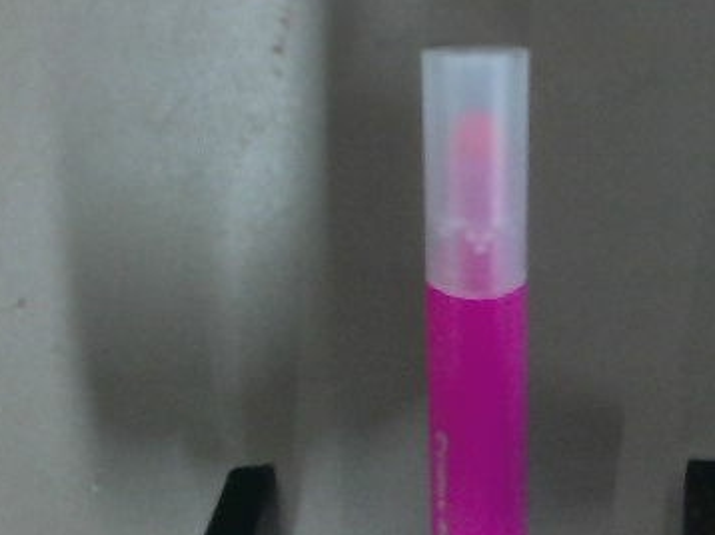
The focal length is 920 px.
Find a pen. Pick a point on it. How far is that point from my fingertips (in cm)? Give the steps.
Where the fingertips would meet: at (478, 504), depth ≈ 16.0 cm
Pen: at (476, 390), depth ≈ 14.0 cm
Ahead = object depth - fingertip depth = 14.0 - 16.0 = -2.0 cm
Right of the fingertips ≈ -0.2 cm
Down from the fingertips ≈ -2.5 cm
Straight-line distance = √(ahead² + right² + down²) = √((-2.0)² + (-0.2)² + (-2.5)²) = 3.2 cm
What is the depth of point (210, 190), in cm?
14.3
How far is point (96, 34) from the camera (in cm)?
13.7
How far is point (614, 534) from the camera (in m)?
0.16
